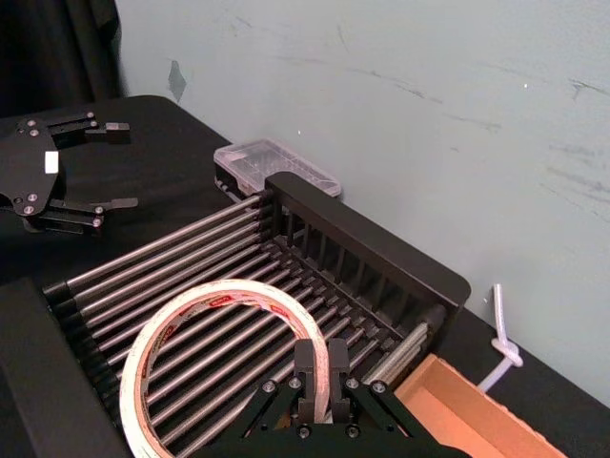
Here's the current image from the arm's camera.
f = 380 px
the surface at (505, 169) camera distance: 30.2 cm
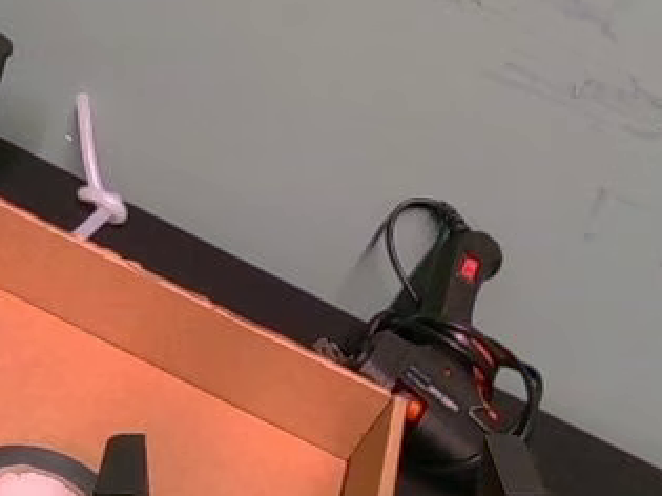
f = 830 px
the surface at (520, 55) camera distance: 36.5 cm
